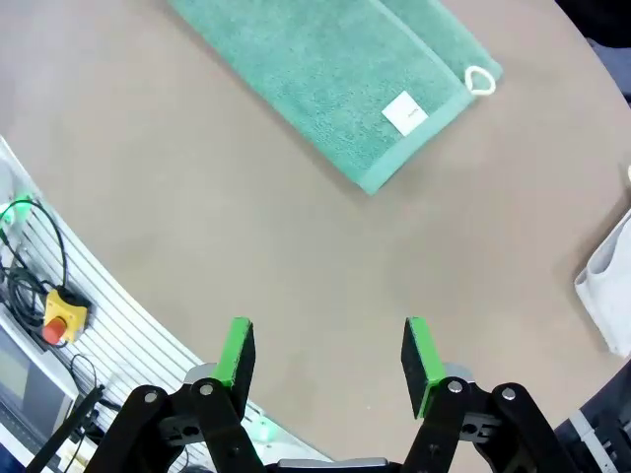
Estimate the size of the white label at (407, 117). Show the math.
Physical span ≈ 3.3 cm
Opposite edges: (392, 100), (416, 127)
Span in the image = √((416 − 392)² + (127 − 100)²) = 36 px
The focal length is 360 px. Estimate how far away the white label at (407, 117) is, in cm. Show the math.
Distance from the camera = focal length × physical span / span in the image = 360 × 3.3 / 36 = 33.0 cm
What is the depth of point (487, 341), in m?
0.375
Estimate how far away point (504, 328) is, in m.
0.369
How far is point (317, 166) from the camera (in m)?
0.339
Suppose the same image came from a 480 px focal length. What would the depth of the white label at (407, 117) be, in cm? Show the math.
Distance from the camera = focal length × physical span / span in the image = 480 × 3.3 / 36 = 44.0 cm
